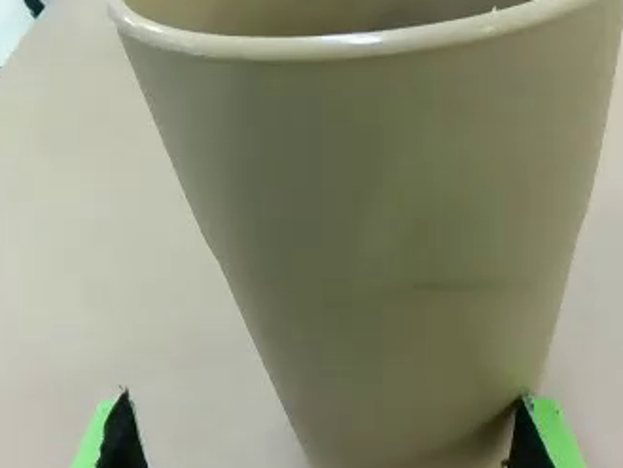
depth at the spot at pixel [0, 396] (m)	0.247
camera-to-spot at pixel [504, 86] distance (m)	0.079
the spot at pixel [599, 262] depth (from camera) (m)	0.253
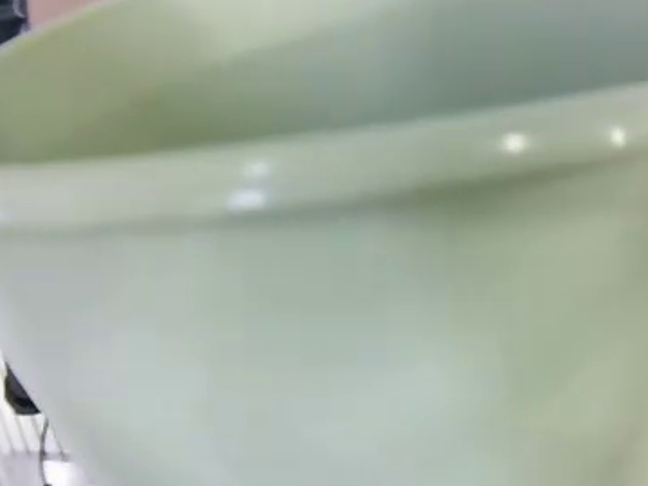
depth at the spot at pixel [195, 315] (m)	0.051
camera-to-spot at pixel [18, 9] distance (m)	0.488
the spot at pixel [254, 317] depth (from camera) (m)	0.050
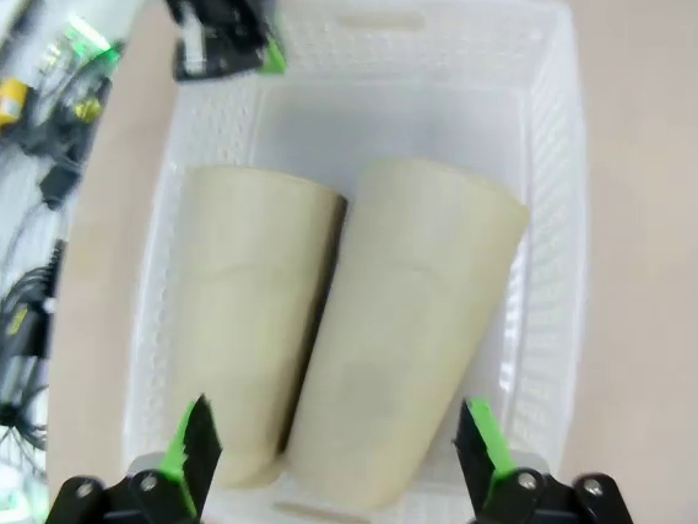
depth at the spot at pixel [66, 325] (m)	0.307
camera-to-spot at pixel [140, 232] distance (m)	0.312
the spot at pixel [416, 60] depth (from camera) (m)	0.262
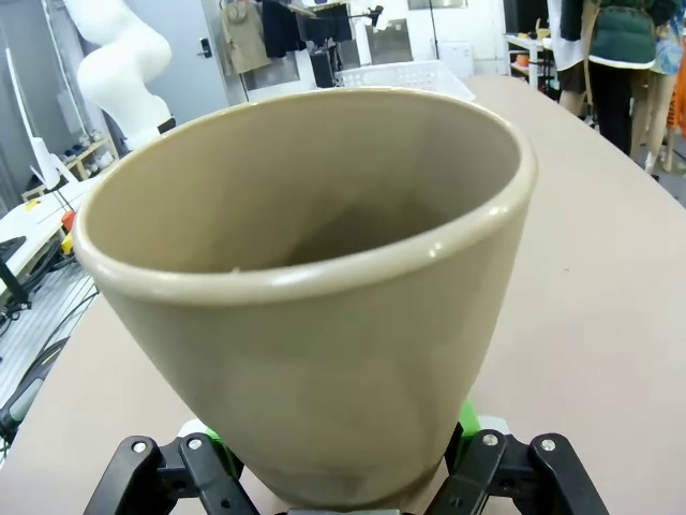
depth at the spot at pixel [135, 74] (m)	0.587
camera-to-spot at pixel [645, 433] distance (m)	0.146
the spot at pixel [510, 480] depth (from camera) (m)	0.085
